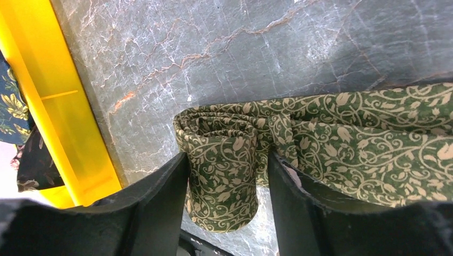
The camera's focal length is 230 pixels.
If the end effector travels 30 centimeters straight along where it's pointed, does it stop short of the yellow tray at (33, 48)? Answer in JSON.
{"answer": false}

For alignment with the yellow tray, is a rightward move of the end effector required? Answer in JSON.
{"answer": false}

